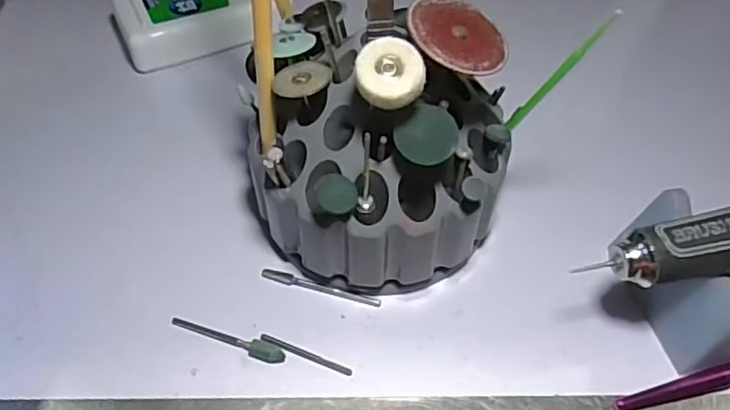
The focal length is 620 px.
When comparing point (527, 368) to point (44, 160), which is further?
point (44, 160)

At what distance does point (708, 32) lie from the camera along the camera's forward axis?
1.257 feet

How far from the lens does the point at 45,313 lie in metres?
0.242

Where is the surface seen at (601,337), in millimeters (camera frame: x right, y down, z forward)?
(91, 51, 240)

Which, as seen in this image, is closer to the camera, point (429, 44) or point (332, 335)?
point (429, 44)

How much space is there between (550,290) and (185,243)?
0.512 ft

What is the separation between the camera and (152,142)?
12.26 inches

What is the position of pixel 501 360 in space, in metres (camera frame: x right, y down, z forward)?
(0.051, 0.058, 0.233)

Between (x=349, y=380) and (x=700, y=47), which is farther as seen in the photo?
(x=700, y=47)

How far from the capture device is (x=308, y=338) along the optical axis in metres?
0.235

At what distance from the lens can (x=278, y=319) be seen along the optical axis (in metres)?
0.242

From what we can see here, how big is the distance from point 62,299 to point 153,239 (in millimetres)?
43

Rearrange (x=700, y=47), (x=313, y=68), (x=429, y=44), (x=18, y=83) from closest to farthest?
(x=429, y=44)
(x=313, y=68)
(x=18, y=83)
(x=700, y=47)

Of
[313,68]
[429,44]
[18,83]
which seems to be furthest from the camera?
[18,83]

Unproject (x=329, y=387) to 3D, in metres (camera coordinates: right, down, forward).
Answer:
(-0.013, 0.066, 0.226)

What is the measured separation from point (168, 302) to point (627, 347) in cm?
18.0

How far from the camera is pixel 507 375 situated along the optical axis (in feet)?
0.753

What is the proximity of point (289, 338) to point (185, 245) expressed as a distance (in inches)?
2.71

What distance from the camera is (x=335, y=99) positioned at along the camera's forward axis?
21.4cm

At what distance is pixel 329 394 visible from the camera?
0.737ft

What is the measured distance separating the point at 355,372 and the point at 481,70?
0.117 meters

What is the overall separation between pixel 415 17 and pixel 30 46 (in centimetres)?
26.4

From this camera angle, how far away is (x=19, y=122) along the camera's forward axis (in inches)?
12.41
